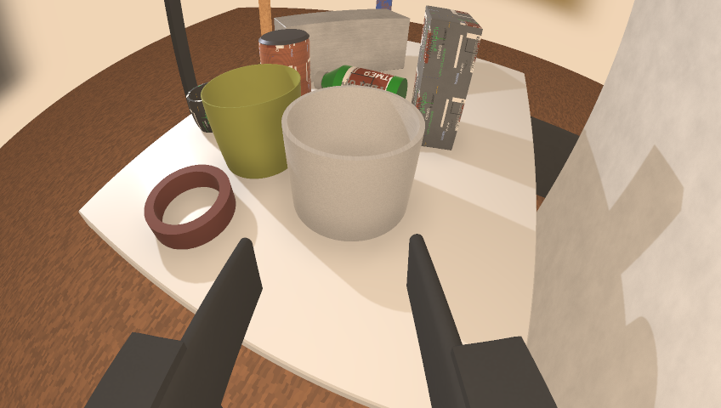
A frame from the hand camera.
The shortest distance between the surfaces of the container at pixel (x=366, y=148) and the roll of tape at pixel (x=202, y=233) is 62 millimeters.
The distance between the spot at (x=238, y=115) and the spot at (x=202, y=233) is 116 millimeters.
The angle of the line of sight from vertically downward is 43°.
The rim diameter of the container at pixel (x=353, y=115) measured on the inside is 114 millimeters.
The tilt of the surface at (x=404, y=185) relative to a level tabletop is 89°.
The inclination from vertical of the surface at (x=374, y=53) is 0°.
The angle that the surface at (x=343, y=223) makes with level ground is 90°.
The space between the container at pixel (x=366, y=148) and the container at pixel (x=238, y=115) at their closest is 15 millimeters.
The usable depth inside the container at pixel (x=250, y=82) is 95 millimeters.
